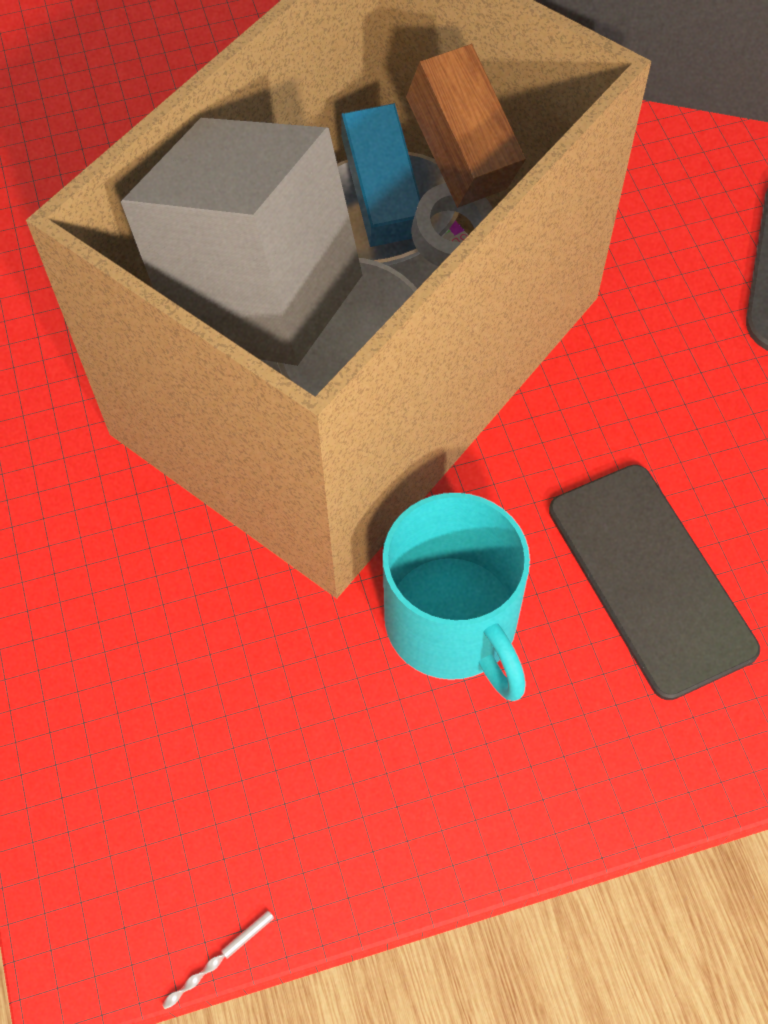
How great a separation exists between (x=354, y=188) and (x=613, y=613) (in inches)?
13.12

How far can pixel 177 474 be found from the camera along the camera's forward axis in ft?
2.726

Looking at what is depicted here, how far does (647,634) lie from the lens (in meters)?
0.784

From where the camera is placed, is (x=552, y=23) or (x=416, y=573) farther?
(x=416, y=573)

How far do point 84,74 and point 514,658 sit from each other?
2.048ft

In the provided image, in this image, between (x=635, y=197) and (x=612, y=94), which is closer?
(x=612, y=94)

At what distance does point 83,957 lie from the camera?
0.706 m

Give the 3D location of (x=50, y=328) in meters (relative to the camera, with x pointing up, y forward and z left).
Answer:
(0.132, 0.906, 0.239)

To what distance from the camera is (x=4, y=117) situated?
1002 millimetres

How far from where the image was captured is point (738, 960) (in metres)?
1.398

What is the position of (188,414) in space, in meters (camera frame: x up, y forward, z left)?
(0.056, 0.730, 0.113)

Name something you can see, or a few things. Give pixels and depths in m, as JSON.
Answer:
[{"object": "box", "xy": [249, 233], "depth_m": 0.647}]

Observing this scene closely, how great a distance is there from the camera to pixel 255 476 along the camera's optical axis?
2.409 feet

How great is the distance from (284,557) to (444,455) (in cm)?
12.3

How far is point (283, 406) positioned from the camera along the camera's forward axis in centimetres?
63.0

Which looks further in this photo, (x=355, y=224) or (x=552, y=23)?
(x=355, y=224)

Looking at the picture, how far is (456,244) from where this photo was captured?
771 mm

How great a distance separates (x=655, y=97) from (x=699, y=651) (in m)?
0.358
